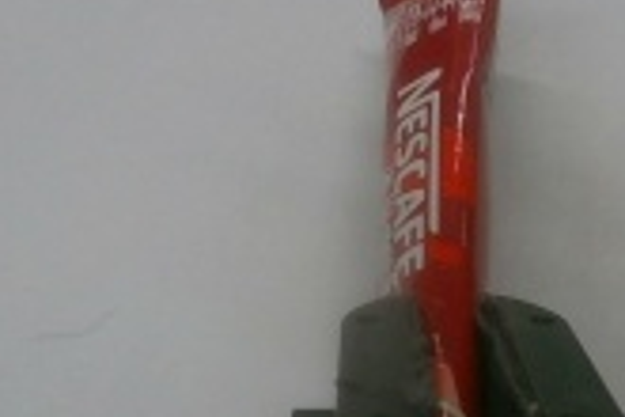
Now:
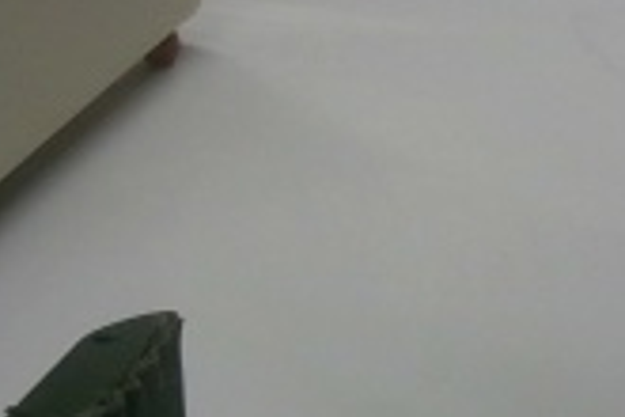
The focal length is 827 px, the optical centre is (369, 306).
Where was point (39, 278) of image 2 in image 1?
out of view
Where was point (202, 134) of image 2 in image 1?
out of view
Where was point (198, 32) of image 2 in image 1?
out of view
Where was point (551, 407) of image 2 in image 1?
[259, 91]
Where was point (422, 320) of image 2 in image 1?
[127, 3]
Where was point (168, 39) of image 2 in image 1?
out of view
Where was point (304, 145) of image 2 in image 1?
out of view
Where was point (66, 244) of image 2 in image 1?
out of view
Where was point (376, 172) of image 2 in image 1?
out of view
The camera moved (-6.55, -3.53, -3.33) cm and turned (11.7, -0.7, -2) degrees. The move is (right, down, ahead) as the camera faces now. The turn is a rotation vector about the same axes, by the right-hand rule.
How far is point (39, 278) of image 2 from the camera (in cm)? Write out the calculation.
Match in image 1: out of view, so can't triangulate
Depth ≈ 25.3 cm
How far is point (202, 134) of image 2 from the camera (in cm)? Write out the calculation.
Match in image 1: out of view, so can't triangulate
Depth ≈ 29.6 cm
